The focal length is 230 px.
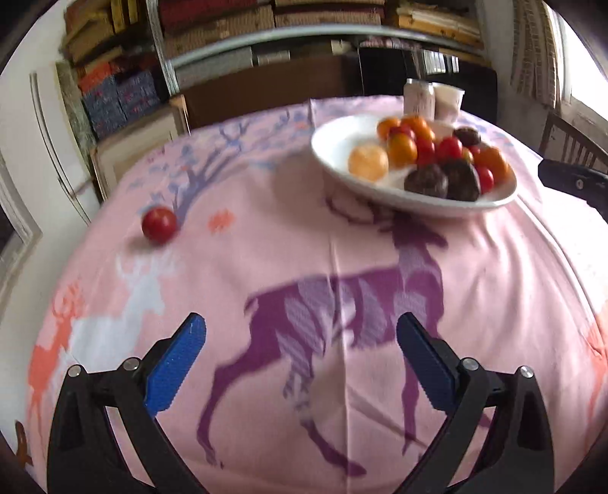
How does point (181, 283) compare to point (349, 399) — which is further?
point (181, 283)

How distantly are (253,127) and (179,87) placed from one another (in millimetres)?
862

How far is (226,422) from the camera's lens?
0.333 ft

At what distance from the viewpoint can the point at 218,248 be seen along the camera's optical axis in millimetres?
200

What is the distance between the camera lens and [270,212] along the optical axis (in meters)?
0.222

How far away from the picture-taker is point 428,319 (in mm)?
130

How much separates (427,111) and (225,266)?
436 millimetres

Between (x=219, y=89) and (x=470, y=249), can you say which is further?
(x=219, y=89)

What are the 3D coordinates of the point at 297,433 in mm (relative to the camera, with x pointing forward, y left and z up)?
(96, 2, -96)

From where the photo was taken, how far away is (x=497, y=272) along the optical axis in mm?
138

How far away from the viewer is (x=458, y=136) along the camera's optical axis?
0.739 feet

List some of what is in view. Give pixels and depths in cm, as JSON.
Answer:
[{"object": "plate", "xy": [342, 148], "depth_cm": 27.4}]

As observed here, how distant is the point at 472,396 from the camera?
0.150 feet

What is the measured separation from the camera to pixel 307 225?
202 millimetres

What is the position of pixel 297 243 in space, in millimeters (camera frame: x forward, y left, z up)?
(189, 3, 6)

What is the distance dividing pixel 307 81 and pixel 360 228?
3.473 feet

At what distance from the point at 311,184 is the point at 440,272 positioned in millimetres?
156

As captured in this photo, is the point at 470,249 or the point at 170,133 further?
the point at 170,133
